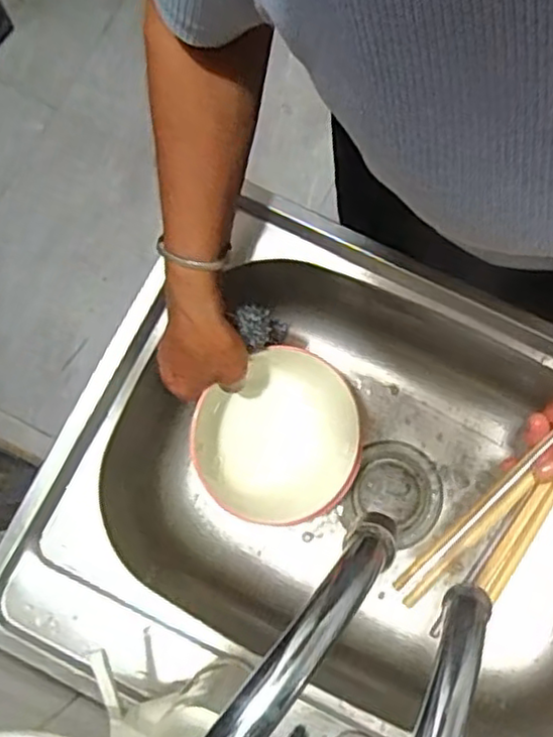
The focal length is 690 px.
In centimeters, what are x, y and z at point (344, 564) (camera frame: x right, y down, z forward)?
(2.8, 7.9, 27.6)

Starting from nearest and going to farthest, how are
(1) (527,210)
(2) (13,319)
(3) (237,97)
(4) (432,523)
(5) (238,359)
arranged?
1. (1) (527,210)
2. (3) (237,97)
3. (5) (238,359)
4. (4) (432,523)
5. (2) (13,319)

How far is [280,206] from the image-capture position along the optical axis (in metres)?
0.584

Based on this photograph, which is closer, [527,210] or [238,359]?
[527,210]

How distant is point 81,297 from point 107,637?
98.2cm

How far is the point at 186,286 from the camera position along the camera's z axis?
51.0 centimetres

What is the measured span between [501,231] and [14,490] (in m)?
1.225

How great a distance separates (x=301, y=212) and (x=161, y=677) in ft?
1.278

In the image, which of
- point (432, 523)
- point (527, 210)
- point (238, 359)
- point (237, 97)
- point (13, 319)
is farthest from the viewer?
point (13, 319)

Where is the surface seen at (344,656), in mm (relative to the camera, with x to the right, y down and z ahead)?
(65, 270, 644)

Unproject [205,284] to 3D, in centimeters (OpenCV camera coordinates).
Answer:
(-5.0, -6.1, 50.7)

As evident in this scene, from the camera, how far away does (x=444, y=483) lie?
700 mm

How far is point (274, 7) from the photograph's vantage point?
300mm

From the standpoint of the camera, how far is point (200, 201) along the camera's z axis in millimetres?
488

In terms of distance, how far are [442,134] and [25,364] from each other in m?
1.269

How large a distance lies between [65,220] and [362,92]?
50.84 inches

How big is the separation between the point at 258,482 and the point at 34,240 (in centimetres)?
102.0

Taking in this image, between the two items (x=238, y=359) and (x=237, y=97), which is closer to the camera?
(x=237, y=97)

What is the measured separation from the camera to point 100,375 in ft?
1.943

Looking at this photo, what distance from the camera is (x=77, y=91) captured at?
1521mm

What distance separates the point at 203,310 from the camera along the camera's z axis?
516mm

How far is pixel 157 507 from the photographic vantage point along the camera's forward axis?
684 mm

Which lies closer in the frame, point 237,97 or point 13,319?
point 237,97
